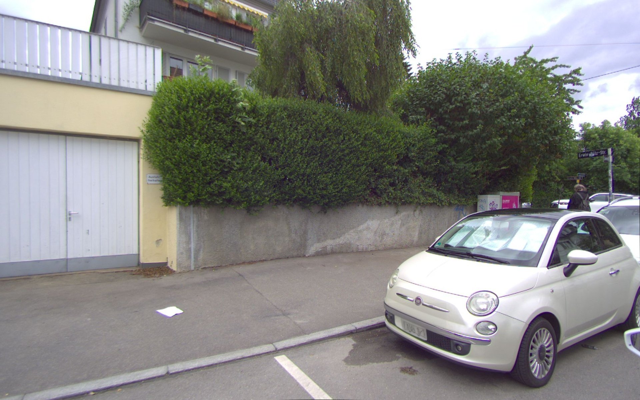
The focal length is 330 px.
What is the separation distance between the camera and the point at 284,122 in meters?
6.95

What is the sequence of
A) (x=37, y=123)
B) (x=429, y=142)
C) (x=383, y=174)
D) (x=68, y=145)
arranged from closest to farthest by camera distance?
(x=37, y=123), (x=68, y=145), (x=383, y=174), (x=429, y=142)

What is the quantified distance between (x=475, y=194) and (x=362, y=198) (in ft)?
13.7

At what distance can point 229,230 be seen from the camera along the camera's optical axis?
6.54 meters

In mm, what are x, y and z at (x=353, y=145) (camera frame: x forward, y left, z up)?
(7560, -717, 1262)

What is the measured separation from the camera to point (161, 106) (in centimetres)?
582

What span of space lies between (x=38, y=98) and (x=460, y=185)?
9.86 meters

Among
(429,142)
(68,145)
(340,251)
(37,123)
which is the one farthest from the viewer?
(429,142)

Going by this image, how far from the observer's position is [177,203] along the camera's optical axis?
6.03 metres

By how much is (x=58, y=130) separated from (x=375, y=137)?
250 inches

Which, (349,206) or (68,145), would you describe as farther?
(349,206)

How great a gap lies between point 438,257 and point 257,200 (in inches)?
161

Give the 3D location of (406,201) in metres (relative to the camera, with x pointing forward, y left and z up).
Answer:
(8.83, -2.26, 0.01)

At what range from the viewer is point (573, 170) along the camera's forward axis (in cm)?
2381

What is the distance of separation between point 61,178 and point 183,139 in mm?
2327

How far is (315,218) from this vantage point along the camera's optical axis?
7.49 m

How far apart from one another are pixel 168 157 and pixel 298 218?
2870 millimetres

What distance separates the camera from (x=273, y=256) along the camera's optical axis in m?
7.06

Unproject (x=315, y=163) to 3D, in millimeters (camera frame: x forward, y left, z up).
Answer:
(7227, 162, 834)

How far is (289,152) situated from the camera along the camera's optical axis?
6.91 meters

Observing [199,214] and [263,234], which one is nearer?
[199,214]

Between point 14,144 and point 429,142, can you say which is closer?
point 14,144

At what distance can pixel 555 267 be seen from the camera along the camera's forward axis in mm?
3126
